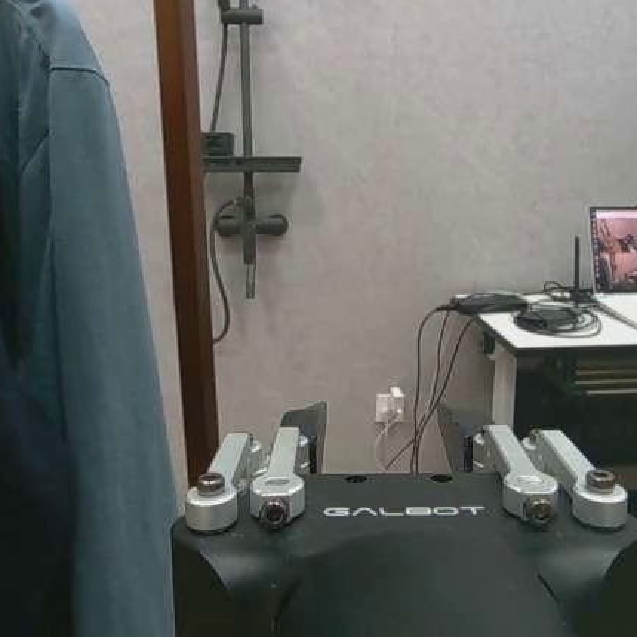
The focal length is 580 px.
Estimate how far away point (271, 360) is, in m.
1.685
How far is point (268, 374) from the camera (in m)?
1.692
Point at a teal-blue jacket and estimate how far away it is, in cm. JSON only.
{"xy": [71, 311], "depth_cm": 32.9}
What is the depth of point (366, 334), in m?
1.694
